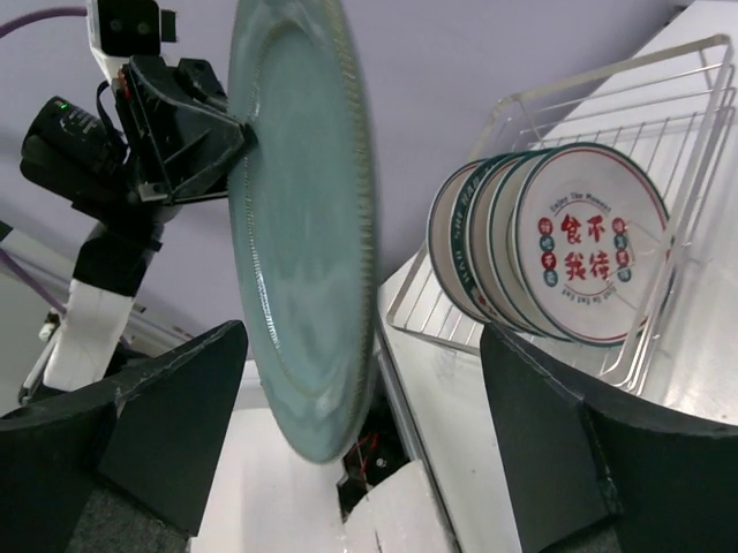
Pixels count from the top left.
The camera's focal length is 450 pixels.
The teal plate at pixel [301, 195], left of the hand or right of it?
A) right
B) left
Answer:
B)
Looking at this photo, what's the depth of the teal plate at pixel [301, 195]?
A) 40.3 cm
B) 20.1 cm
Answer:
B)
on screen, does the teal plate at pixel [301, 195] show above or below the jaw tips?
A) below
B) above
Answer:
B)
